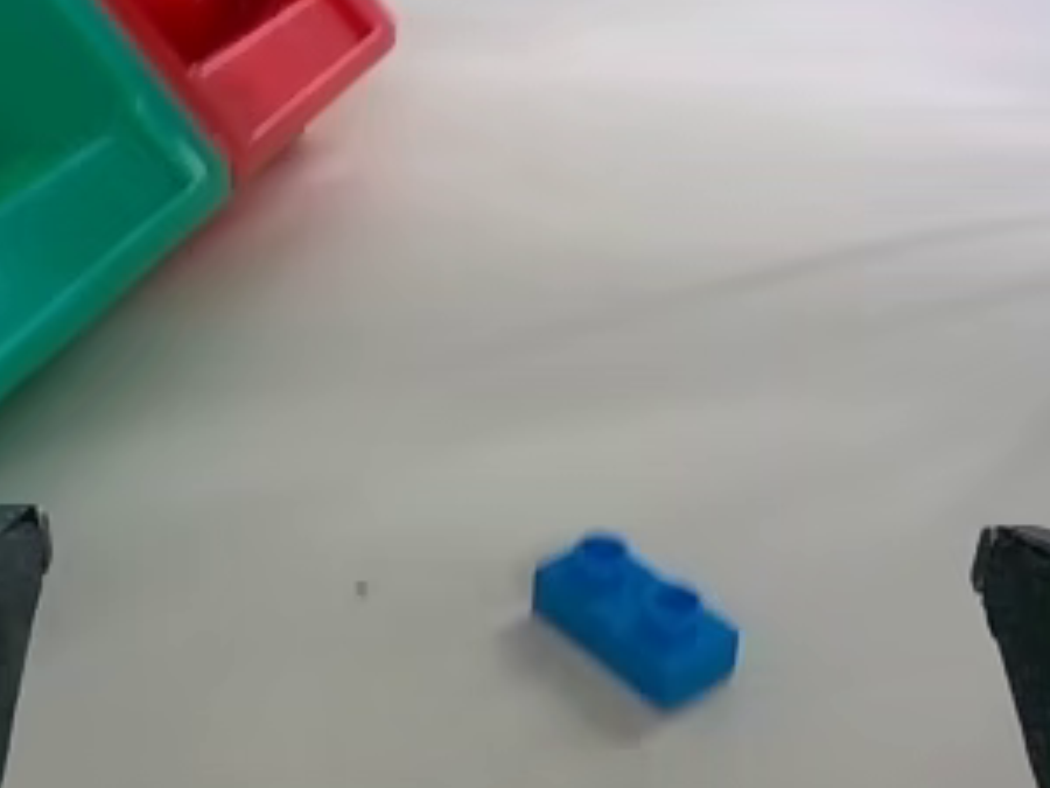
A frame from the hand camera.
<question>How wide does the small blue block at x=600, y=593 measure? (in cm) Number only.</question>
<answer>1.6</answer>
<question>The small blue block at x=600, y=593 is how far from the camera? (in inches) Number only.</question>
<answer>8.3</answer>
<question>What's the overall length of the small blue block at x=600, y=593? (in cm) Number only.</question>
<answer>3.1</answer>
